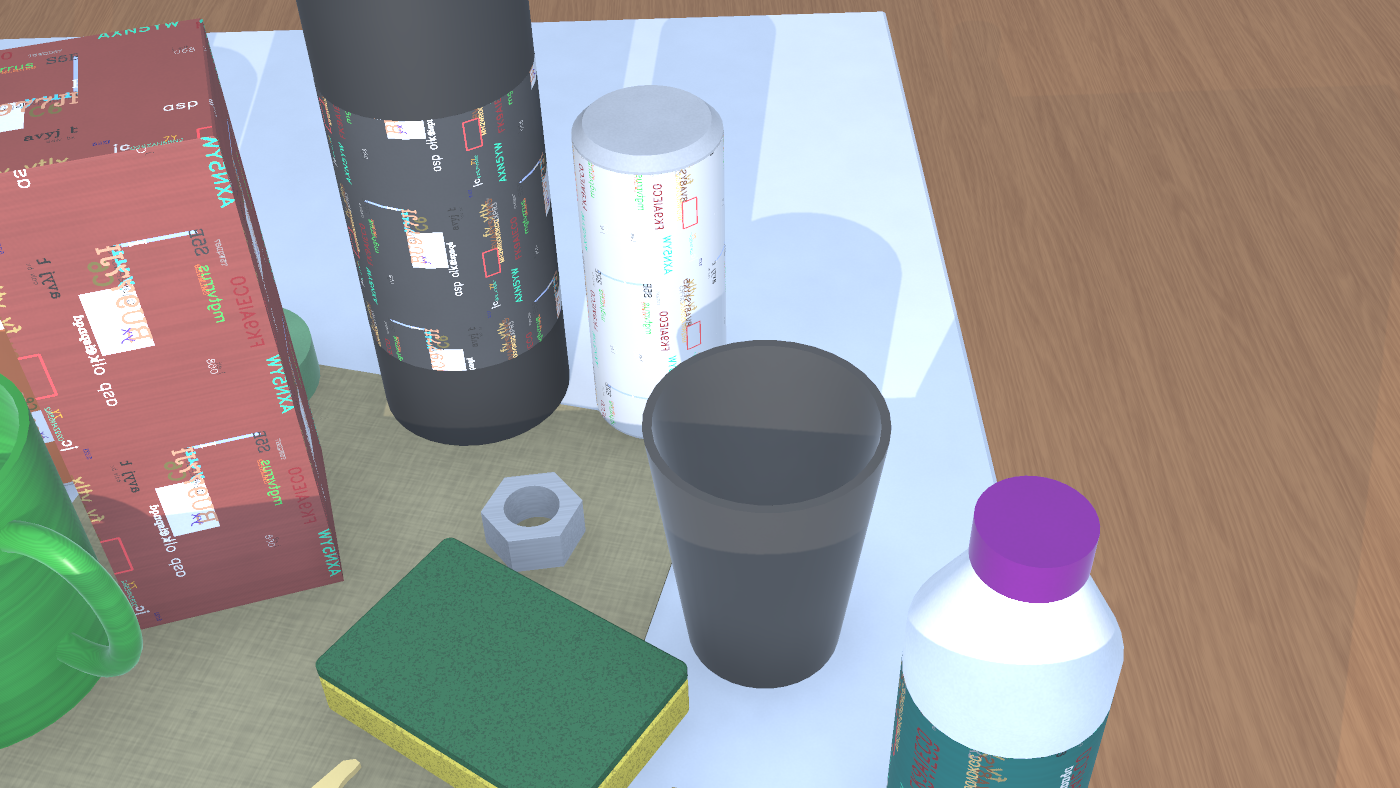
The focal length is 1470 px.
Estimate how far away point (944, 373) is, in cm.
61.2
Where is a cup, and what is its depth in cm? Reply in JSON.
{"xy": [765, 452], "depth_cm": 50.0}
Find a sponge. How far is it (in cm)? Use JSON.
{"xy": [502, 680], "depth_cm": 47.1}
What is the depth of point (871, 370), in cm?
61.4
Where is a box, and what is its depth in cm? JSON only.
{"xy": [157, 323], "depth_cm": 43.9}
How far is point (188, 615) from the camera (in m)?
0.522
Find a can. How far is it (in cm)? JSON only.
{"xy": [649, 239], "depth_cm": 51.2}
